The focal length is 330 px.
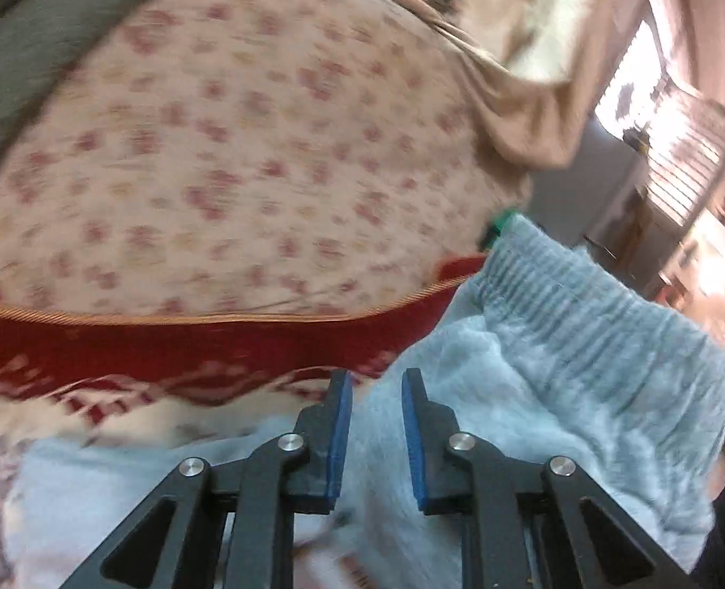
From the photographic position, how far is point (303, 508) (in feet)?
0.219

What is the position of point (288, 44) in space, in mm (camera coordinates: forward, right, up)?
(334, -103, 329)

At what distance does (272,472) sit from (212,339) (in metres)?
0.359

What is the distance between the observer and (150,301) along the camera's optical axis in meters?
0.338

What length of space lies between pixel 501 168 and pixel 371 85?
385mm

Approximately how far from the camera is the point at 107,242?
29.2 centimetres

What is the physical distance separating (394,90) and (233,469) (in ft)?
1.744

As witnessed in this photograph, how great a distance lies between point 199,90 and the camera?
303 millimetres

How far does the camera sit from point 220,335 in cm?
39.1

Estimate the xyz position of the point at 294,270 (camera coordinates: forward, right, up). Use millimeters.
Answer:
(445, -94, 33)

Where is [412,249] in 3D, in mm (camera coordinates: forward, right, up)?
(558, 85, 77)

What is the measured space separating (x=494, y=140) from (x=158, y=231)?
1.927 feet

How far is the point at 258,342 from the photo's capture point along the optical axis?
41.7 centimetres

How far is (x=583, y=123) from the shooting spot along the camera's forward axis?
531mm

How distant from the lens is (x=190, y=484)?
6.1cm

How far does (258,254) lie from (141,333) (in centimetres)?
18.4

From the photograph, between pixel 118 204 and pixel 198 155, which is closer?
pixel 118 204

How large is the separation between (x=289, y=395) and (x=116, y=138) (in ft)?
1.216

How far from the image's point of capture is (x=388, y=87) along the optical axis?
0.440 metres

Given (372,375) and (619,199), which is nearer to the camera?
(372,375)

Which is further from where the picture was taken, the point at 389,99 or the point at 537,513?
the point at 389,99

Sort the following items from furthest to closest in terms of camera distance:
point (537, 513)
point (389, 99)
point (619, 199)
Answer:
point (619, 199)
point (389, 99)
point (537, 513)

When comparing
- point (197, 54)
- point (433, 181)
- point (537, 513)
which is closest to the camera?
point (537, 513)
